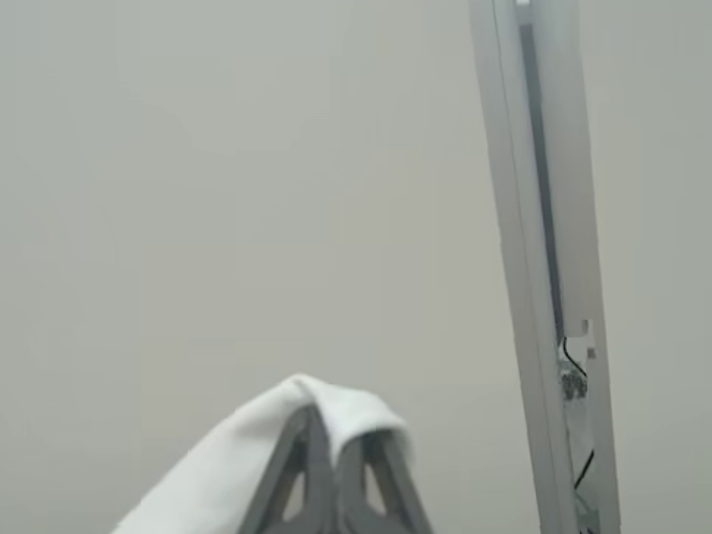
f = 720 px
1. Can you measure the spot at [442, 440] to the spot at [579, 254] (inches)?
About 8.1 in.
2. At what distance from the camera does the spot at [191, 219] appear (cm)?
About 69.0 cm.
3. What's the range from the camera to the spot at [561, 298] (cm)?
About 62.0 cm.
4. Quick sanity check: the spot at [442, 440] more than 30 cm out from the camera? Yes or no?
Yes.
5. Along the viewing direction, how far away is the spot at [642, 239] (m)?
About 0.590 m.
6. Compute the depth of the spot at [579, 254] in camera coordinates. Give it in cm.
About 60.8 cm.
